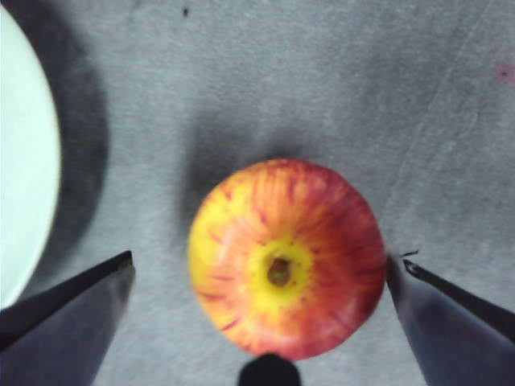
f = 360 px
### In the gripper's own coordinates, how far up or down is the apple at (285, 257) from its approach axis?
Offset is 1 cm up.

